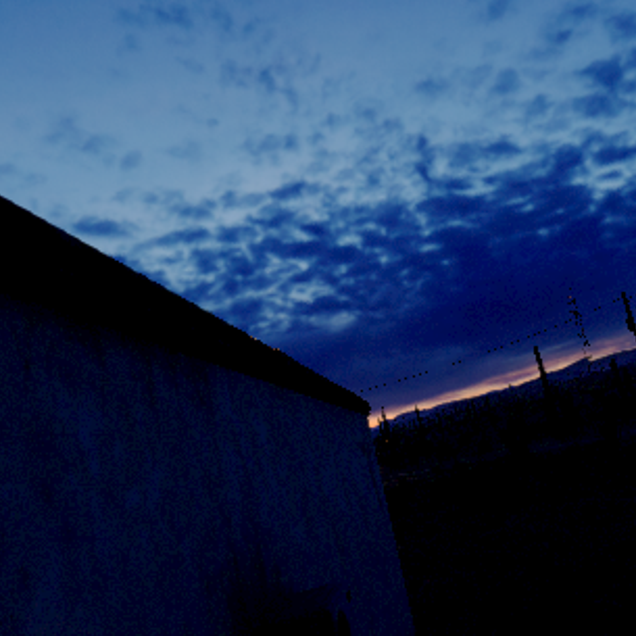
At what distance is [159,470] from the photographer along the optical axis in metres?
3.09

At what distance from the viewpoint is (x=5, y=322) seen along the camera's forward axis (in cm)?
222

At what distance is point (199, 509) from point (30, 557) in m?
1.38

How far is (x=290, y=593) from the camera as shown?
4725 mm

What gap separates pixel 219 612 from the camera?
3.40 m

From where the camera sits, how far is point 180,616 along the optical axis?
2.96 m

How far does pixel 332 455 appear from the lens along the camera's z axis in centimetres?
789

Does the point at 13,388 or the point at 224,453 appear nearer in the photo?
the point at 13,388

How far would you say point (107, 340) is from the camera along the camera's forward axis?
2876mm

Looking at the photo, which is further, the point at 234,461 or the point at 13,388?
the point at 234,461

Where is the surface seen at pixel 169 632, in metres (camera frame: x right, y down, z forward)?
(-0.54, 1.21, 2.84)

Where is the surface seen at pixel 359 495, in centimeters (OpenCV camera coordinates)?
(64, 241, 943)

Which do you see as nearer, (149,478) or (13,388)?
(13,388)

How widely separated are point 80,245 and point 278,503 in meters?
2.87

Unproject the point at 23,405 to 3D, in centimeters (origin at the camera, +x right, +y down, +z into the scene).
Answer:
(-86, 25, 223)

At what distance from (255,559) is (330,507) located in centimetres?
292

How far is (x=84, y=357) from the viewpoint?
8.73ft

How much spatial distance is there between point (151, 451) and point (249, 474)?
56.9 inches

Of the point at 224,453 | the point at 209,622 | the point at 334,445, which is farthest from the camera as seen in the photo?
the point at 334,445

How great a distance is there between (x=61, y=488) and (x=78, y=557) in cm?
22

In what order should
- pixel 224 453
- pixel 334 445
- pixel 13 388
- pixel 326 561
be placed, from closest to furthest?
pixel 13 388
pixel 224 453
pixel 326 561
pixel 334 445

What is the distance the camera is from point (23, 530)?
210 centimetres

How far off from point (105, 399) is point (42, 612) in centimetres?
83
